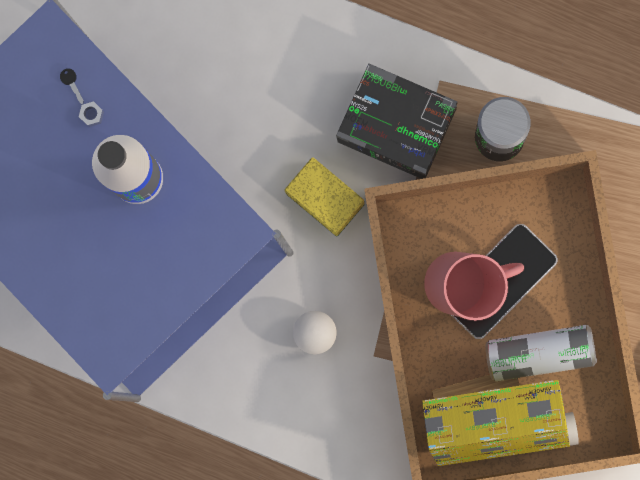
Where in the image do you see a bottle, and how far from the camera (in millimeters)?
(127,169), 2020 millimeters

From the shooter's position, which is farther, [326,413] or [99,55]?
[326,413]

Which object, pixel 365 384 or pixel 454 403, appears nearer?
pixel 454 403

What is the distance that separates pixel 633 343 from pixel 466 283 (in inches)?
9.12

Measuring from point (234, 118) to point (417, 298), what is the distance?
1.125 feet

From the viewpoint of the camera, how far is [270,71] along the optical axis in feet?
7.99

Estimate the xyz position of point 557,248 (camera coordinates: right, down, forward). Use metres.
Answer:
(0.312, 0.011, 2.387)

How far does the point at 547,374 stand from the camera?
237.1 centimetres

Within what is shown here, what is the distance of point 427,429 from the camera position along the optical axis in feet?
7.33

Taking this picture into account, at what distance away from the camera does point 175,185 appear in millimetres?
2180

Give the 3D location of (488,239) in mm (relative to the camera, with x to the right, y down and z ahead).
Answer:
(222, -1, 2392)

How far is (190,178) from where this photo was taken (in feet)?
7.15

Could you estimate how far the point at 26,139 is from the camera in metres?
2.19

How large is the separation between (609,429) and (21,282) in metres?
0.78

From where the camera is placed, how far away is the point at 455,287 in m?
2.37

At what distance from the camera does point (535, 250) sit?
7.807 feet

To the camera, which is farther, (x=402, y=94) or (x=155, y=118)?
(x=402, y=94)

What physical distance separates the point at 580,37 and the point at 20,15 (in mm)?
1224

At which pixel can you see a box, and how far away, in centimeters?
[396, 121], 235.7 centimeters
